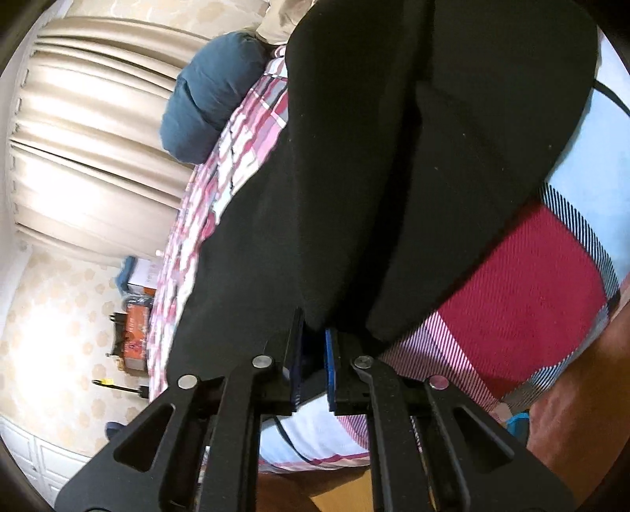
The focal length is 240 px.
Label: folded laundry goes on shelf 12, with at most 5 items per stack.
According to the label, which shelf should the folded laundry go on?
The folded laundry should go on shelf 12.

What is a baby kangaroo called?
A joey

Is pixel column 476, row 321 set back farther from the camera than pixel column 228, row 159? Return a boolean.
false

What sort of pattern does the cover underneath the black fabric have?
It has a checked pattern of coloured blocks and stripes.

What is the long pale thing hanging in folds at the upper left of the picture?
It is a beige curtain.

In this photo, does the point seen at column 373, row 165 lie less than 0.07 m from the point the shot was taken from? Return a boolean.
false

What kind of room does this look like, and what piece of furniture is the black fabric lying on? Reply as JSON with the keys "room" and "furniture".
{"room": "bedroom", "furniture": "bed"}

Hey, which is nearer the camera, pixel column 126, row 279 or pixel column 352, row 218? Reply in plain English.
Pixel column 352, row 218 sits closer.

